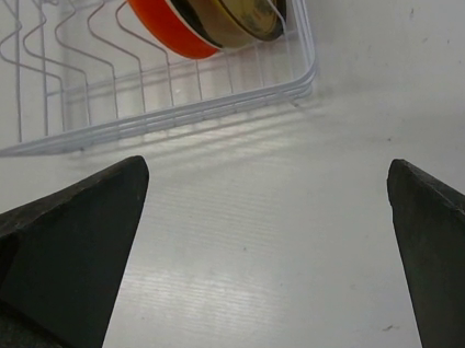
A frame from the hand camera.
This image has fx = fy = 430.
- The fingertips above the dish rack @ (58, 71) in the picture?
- no
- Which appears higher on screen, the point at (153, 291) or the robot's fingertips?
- the robot's fingertips
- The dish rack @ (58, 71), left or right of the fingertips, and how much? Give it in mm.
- left 239 millimeters
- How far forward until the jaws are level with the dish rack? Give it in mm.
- about 253 millimeters
